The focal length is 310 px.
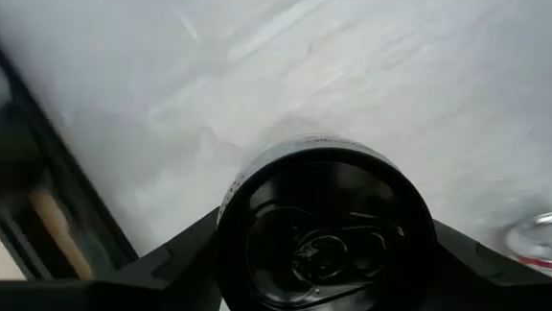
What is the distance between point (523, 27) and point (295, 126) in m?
0.174

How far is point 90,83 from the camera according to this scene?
9.30 inches

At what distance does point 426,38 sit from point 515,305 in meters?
0.223

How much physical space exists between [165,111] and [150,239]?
0.331 ft

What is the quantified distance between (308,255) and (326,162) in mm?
23

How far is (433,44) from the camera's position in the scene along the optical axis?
0.729 ft

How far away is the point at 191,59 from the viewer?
0.231 m

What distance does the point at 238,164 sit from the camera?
0.235m

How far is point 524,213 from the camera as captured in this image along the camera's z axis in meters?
0.228

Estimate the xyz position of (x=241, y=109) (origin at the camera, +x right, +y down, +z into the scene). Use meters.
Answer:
(-0.026, -0.034, 0.232)

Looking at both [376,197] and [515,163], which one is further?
[515,163]

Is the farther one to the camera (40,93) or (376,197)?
(40,93)

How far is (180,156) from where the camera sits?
9.33 inches

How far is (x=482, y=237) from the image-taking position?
0.231 meters

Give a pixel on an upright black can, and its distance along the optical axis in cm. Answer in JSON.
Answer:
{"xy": [322, 241], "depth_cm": 7.5}

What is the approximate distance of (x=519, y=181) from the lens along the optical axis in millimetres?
226

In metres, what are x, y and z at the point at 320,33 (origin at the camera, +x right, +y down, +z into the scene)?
(0.032, -0.088, 0.226)
